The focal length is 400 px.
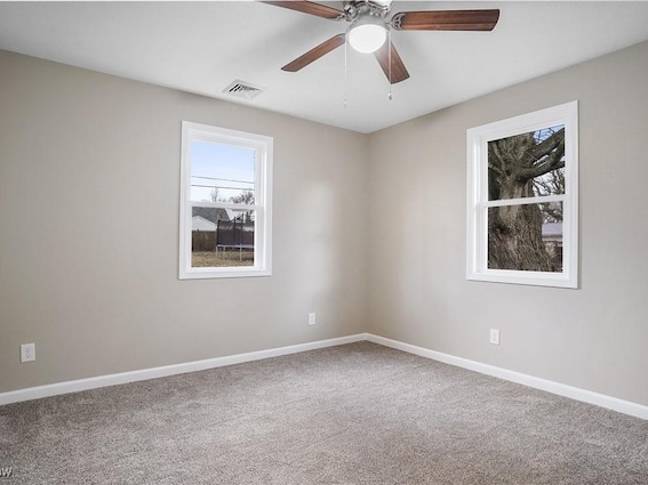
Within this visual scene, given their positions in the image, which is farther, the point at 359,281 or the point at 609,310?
the point at 359,281

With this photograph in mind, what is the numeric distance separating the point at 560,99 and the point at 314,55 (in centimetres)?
197

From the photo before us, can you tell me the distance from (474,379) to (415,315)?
3.09 ft

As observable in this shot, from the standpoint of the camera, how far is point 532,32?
2.53m

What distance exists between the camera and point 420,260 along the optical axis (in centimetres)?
414

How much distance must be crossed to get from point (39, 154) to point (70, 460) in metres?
2.06

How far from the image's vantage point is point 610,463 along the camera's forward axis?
2.10 meters

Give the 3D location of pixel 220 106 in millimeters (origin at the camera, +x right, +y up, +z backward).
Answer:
(-964, 1258, -3663)

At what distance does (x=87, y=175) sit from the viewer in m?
2.99

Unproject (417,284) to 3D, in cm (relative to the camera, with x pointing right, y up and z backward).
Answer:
(97, -44, -415)

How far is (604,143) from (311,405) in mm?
2762

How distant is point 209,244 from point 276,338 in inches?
45.3

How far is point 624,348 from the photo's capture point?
2.74 meters

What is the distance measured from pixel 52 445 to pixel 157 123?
95.1 inches

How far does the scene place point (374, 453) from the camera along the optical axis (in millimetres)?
2146

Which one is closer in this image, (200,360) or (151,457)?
(151,457)

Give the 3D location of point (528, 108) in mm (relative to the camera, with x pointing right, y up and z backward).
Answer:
(1652, 1081, -3265)

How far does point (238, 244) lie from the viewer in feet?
12.8

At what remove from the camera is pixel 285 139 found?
409 centimetres

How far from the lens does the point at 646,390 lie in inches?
104

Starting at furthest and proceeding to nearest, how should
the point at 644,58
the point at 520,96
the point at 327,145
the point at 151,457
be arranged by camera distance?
the point at 327,145 → the point at 520,96 → the point at 644,58 → the point at 151,457

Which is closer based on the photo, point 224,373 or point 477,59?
point 477,59

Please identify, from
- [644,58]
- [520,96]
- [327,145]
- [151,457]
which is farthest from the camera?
[327,145]
